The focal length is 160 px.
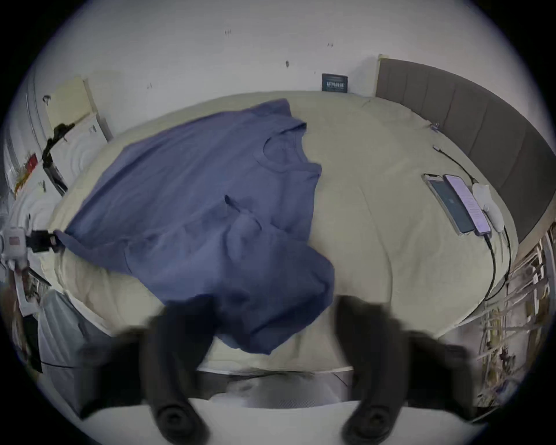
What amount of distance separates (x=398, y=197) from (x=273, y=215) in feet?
0.617

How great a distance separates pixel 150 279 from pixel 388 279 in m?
0.264

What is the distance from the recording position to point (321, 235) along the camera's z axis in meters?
0.175

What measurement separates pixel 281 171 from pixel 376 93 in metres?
1.096

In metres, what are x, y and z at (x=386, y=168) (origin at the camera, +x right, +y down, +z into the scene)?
(0.193, -0.098, 0.243)

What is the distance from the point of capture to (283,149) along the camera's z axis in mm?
277

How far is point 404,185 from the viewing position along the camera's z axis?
218 millimetres

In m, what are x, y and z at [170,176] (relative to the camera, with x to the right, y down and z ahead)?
(-0.198, -0.085, 0.256)

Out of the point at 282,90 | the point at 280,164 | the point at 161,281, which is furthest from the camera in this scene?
the point at 282,90

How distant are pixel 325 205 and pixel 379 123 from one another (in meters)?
0.398

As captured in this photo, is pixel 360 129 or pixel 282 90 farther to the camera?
pixel 282 90

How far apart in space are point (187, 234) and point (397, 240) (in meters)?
0.256

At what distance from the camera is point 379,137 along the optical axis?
30.9 cm

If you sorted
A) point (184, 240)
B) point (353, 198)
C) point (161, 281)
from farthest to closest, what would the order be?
point (353, 198)
point (184, 240)
point (161, 281)

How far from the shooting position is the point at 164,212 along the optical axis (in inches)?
8.18

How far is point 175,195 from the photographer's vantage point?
227 mm

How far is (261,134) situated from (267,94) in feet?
2.022

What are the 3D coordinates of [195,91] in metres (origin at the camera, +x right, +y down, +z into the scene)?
(-0.553, -0.881, 0.785)

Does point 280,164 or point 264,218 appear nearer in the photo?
point 264,218

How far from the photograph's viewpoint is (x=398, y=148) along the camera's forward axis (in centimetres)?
28.3

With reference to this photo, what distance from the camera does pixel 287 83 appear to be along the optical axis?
799mm

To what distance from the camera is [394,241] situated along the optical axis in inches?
6.43

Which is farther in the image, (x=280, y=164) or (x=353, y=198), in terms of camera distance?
(x=280, y=164)
